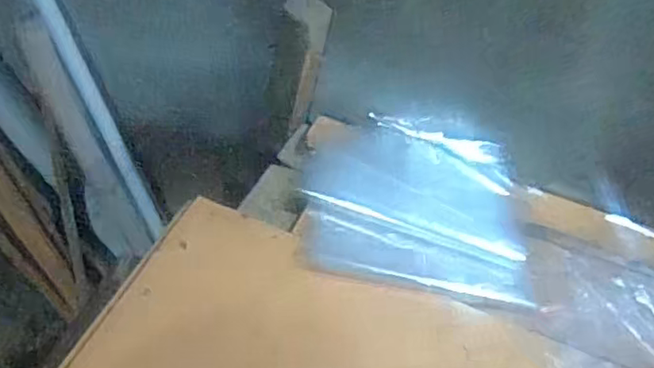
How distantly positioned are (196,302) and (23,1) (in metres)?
0.57

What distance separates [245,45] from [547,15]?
0.37 m

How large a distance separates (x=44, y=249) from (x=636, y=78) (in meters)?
1.16

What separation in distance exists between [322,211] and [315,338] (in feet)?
0.52

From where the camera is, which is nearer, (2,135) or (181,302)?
(181,302)

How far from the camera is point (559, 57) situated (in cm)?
61.7

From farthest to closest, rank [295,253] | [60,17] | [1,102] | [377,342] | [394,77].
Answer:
[1,102]
[60,17]
[394,77]
[295,253]
[377,342]

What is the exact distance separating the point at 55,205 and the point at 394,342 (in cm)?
93.0

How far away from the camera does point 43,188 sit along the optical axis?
4.033 feet

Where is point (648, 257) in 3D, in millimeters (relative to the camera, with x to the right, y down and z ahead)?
(375, 85, 710)

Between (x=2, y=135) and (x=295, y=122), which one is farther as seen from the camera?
(x=2, y=135)

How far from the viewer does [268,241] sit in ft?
2.15

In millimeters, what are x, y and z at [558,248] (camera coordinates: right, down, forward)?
(260, 72, 682)

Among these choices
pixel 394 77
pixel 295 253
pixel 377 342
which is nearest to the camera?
pixel 377 342

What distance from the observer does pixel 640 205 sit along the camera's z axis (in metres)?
0.73

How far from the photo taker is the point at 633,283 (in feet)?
2.15

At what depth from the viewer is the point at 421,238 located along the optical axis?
0.66m

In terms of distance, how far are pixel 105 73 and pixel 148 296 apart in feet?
1.64

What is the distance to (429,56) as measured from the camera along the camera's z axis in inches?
27.08

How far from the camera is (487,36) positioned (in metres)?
0.64

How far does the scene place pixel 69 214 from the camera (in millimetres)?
1274

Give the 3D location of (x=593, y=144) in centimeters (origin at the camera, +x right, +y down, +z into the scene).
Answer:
(30.1, -4.5, 68.7)

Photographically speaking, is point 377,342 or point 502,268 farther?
point 502,268
